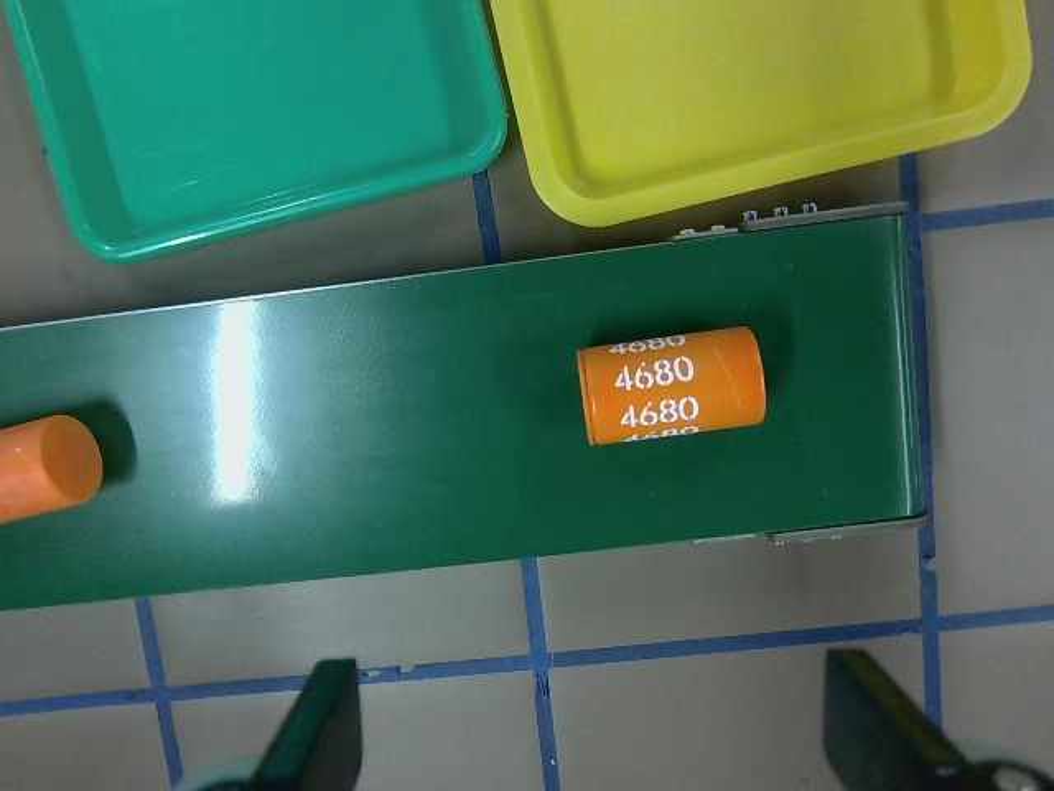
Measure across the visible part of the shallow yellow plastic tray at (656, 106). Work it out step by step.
Physical size ≈ 25.2 cm
Opposite edges: (516, 112), (1008, 112)
Size in the image = 1008 - 516 = 492 px
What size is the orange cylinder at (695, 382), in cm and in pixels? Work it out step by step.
Physical size ≈ 8.3 cm
Opposite edges: (582, 398), (763, 373)
Size in the image = √((763 - 582)² + (398 - 373)²) = 183 px
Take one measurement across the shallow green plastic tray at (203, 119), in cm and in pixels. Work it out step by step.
Physical size ≈ 25.5 cm
Opposite edges: (43, 131), (504, 131)
Size in the image = 504 - 43 = 461 px
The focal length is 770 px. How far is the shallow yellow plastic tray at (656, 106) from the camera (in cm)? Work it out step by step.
Distance from the camera = focal length · physical size / size in the image = 770 · 25.2 / 492 = 39.4 cm
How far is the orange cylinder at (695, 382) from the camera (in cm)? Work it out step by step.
Distance from the camera = focal length · physical size / size in the image = 770 · 8.3 / 183 = 34.9 cm
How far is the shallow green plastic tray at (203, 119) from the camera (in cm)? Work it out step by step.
Distance from the camera = focal length · physical size / size in the image = 770 · 25.5 / 461 = 42.6 cm
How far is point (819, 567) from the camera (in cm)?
46.1
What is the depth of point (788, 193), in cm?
43.0
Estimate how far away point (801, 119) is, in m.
0.422
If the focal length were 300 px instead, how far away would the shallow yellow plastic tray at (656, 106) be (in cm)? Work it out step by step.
Distance from the camera = focal length · physical size / size in the image = 300 · 25.2 / 492 = 15.4 cm
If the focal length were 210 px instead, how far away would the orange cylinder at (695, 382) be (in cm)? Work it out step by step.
Distance from the camera = focal length · physical size / size in the image = 210 · 8.3 / 183 = 9.5 cm
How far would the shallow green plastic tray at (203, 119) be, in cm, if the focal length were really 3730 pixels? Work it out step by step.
Distance from the camera = focal length · physical size / size in the image = 3730 · 25.5 / 461 = 206.3 cm
